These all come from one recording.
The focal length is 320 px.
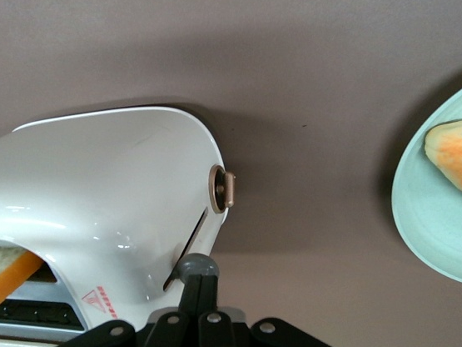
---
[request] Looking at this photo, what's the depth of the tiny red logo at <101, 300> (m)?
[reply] ~0.170 m
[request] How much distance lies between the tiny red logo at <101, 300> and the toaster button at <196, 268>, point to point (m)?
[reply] ~0.053 m
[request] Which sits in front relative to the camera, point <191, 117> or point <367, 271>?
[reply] point <191, 117>
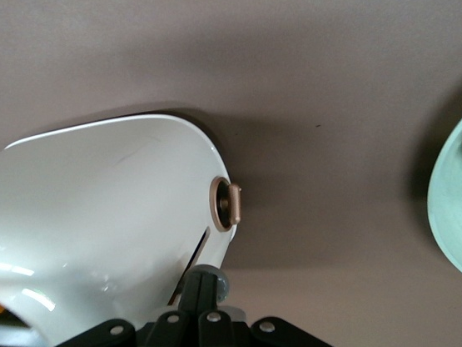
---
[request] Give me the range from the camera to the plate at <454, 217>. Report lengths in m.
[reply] ~0.225 m
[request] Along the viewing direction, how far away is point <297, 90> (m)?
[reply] ~0.222 m
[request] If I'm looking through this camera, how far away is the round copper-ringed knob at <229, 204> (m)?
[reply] ~0.230 m
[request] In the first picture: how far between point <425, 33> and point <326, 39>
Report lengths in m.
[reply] ~0.064 m
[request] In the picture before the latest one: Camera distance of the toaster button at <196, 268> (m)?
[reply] ~0.174 m
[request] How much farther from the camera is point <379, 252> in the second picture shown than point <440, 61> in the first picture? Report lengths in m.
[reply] 0.045 m
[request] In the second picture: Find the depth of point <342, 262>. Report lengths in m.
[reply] ~0.284 m
